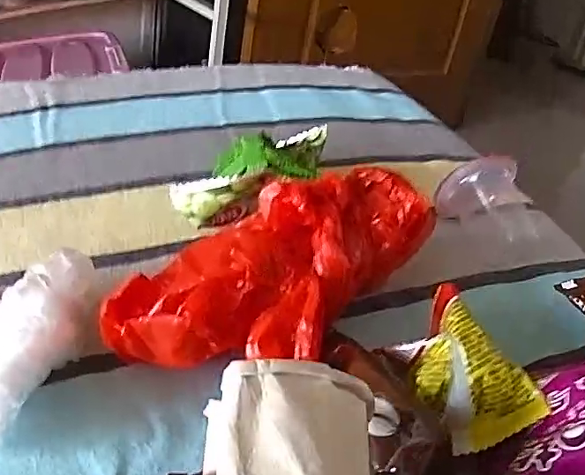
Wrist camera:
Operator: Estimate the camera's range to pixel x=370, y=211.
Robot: 7.2 inches
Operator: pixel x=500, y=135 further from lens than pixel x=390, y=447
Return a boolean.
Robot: true
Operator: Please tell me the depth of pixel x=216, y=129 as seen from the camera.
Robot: 12.2 inches
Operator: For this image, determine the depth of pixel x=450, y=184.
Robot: 9.8 inches
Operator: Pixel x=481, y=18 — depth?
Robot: 55.8 inches
